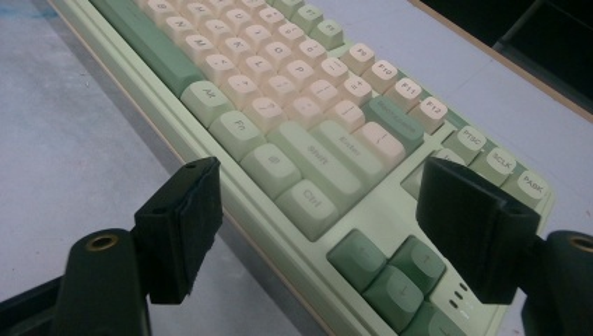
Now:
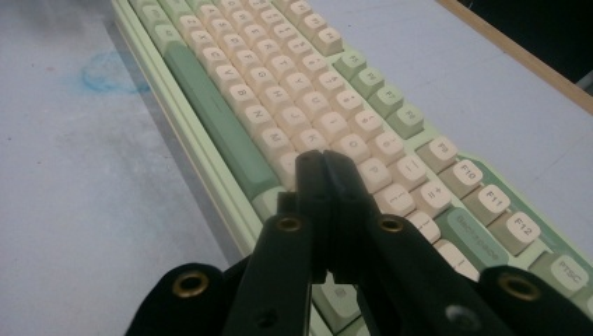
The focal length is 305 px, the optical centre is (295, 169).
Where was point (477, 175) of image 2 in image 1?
[393, 71]
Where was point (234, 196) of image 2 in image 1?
[160, 93]
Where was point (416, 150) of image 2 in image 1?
[339, 58]
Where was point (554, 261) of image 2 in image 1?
[459, 131]
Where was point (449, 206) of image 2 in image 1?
[371, 96]
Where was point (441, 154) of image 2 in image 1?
[360, 57]
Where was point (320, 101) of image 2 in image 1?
[244, 16]
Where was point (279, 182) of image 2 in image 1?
[205, 78]
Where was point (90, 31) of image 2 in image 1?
out of view
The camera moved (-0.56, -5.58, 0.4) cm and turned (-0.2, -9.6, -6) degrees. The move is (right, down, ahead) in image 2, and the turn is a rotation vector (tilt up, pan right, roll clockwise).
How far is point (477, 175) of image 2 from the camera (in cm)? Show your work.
Match in image 1: (393, 71)
Lens distortion: small
With the camera's turn undone = (393, 71) rotated by (0.2, 9.6, 6) degrees = (464, 77)
Parallax in y = 77 - 175 = -98 px
Pixels from centre = 77 - 169 = -92 px
Depth = (focal length × move down - pixels from centre × move ahead) / parallax = (305 × (-5.58) - (-92) × 0.4) / (-98) = (-1701.9 - (-36.8)) / (-98) = -1665.1 / (-98) = 17.0 cm
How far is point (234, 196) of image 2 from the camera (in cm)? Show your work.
Match in image 1: (160, 93)
Lens distortion: small
With the camera's turn undone = (160, 93) rotated by (0.2, 9.6, 6) degrees = (225, 86)
Parallax in y = 86 - 196 = -110 px
Pixels from centre = 86 - 169 = -83 px
Depth = (focal length × move down - pixels from centre × move ahead) / parallax = (305 × (-5.58) - (-83) × 0.4) / (-110) = (-1701.9 - (-33.2)) / (-110) = -1668.7 / (-110) = 15.2 cm
